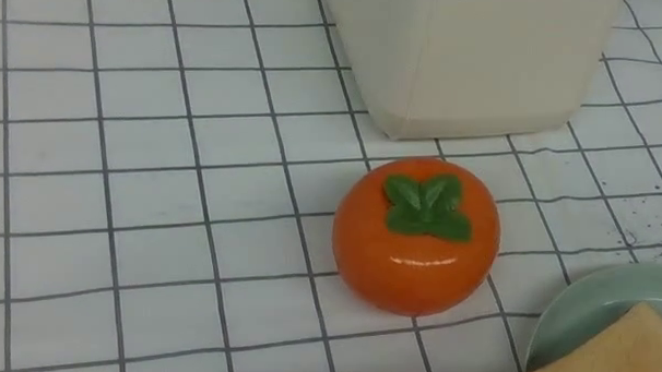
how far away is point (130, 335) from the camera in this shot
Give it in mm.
479 millimeters
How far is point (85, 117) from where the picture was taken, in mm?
571 millimeters
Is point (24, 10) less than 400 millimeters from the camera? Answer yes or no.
no
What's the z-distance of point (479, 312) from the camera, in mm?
514 millimeters
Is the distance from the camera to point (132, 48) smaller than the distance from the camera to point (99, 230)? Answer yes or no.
no
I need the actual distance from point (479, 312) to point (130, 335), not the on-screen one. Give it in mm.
176 millimeters
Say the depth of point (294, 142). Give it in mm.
582 millimeters
